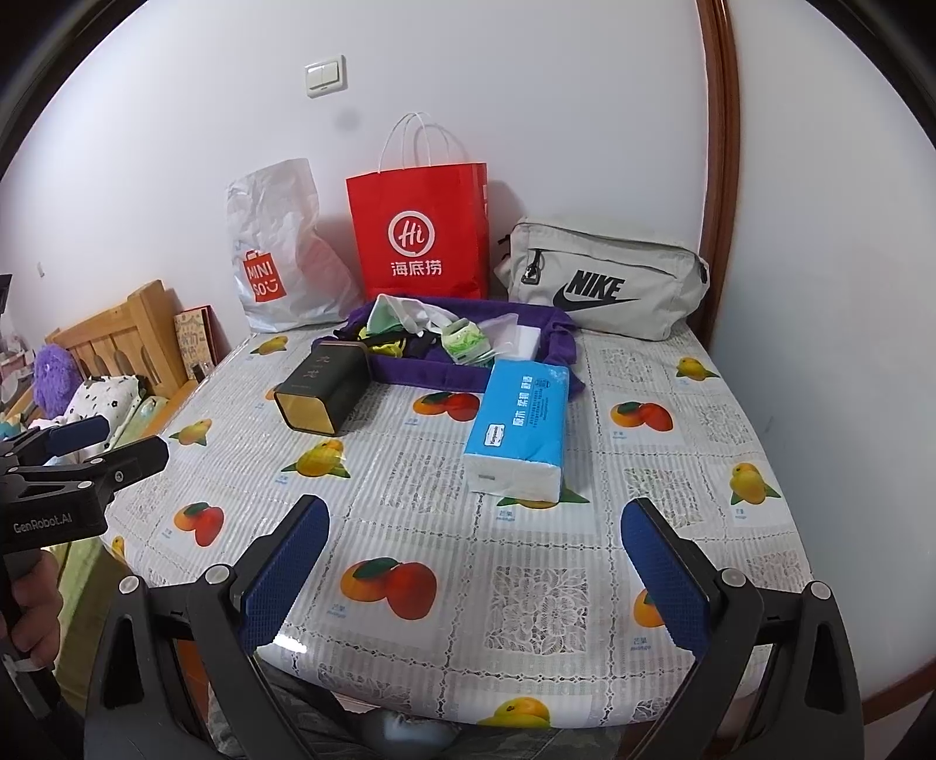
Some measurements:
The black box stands 6.4 centimetres high.
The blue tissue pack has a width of 8.5 centimetres.
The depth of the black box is 37.9 centimetres.
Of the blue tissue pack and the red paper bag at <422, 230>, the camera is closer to the blue tissue pack.
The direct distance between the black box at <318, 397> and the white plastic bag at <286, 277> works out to 31.4 centimetres.
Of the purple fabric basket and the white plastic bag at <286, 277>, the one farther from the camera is the white plastic bag.
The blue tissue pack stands 6.0 centimetres high.
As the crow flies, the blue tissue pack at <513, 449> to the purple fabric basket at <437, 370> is 19.1 centimetres.
